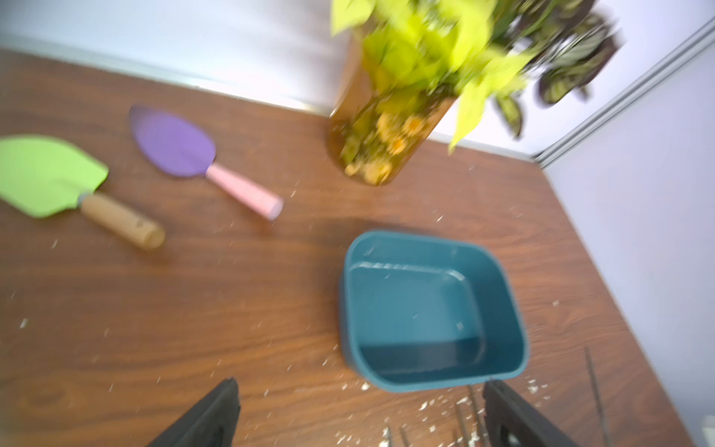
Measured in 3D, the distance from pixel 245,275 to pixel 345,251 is 131 millimeters.
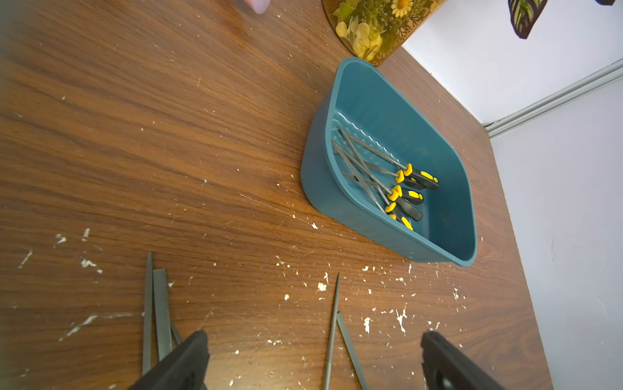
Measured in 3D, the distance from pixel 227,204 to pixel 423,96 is 487 millimeters.
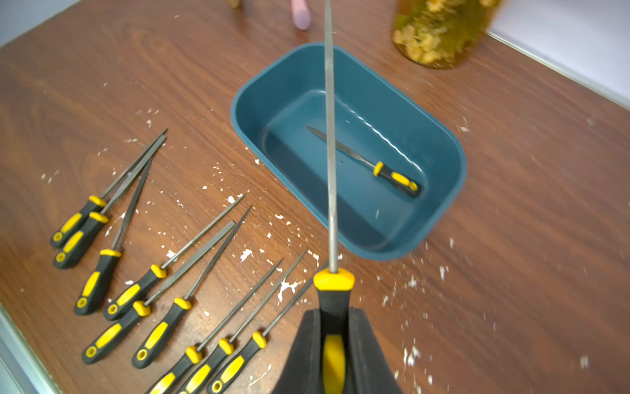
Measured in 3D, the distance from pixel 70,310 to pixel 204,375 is 172 millimeters.
